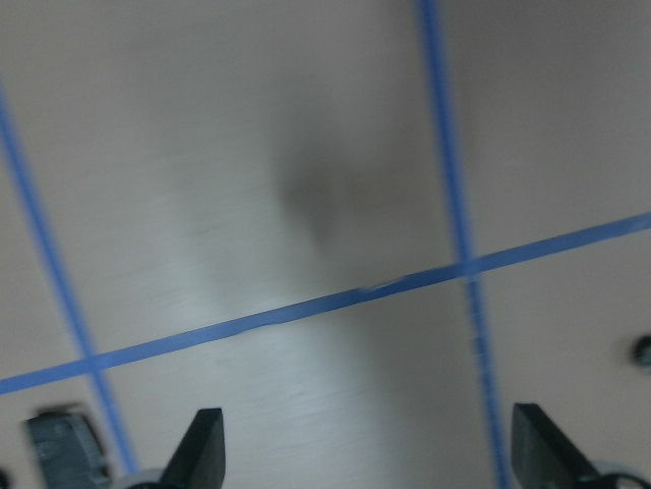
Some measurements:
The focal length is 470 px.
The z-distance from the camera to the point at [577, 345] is 0.299 m.
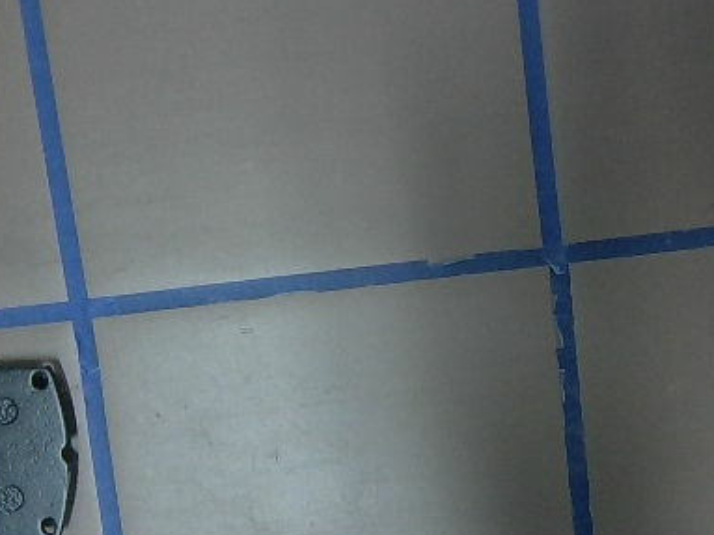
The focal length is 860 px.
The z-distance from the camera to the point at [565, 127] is 0.423 m.
